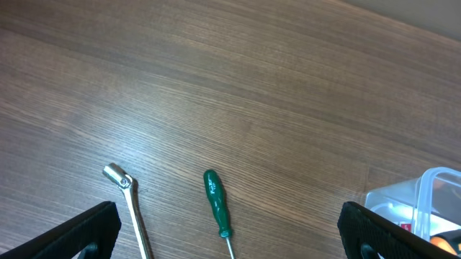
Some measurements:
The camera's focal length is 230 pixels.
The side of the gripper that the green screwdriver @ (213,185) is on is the left.
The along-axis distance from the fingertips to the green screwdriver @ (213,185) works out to 0.13 meters.
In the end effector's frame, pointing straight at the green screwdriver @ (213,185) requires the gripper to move down.
